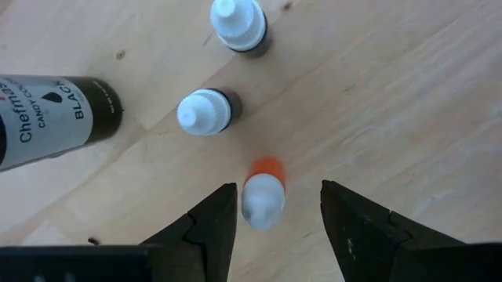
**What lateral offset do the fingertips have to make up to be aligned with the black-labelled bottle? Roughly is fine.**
left by 0.08 m

